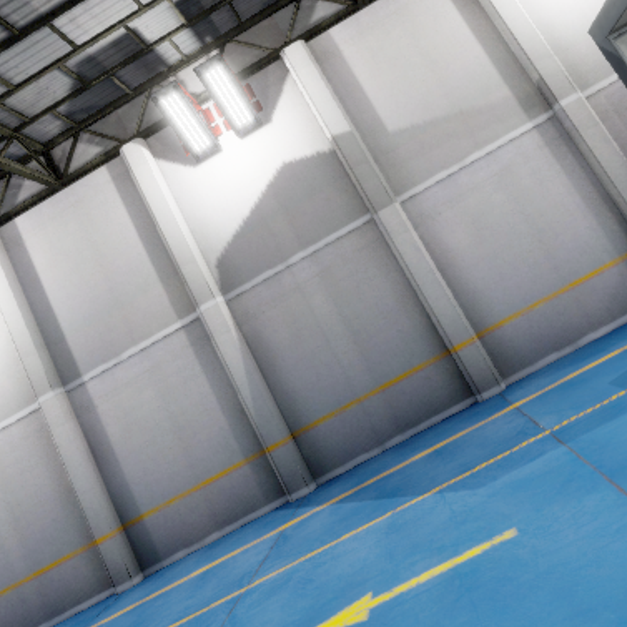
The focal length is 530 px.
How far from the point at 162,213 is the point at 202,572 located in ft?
21.7

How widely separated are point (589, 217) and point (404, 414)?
5.07 meters

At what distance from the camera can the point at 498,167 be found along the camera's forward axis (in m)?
9.95

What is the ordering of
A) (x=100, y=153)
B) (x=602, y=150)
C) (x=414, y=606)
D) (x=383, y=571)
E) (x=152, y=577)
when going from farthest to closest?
1. (x=100, y=153)
2. (x=152, y=577)
3. (x=602, y=150)
4. (x=383, y=571)
5. (x=414, y=606)

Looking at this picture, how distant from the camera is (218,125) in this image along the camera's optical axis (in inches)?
435

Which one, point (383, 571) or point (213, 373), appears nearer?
point (383, 571)

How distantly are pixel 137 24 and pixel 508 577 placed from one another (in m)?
10.5

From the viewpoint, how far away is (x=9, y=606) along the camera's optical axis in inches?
458

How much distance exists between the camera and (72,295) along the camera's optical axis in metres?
11.6

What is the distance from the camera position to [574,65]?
9.71 meters

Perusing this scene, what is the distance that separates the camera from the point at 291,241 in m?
10.7

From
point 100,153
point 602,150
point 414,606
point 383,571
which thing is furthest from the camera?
point 100,153

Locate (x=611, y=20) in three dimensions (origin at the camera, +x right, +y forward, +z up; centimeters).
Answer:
(441, 733, 434)

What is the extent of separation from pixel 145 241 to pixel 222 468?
16.0 ft

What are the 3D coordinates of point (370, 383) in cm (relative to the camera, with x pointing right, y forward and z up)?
(110, 1034, -128)

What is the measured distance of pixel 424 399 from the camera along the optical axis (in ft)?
33.3

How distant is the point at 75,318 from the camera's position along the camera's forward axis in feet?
37.8

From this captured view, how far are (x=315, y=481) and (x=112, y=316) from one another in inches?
211

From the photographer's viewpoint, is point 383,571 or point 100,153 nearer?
point 383,571

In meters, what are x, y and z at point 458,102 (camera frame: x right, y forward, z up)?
(2.88, 10.12, 4.23)

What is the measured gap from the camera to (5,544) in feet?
38.3

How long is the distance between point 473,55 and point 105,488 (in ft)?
37.4

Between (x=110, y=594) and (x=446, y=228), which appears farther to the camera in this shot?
(x=110, y=594)
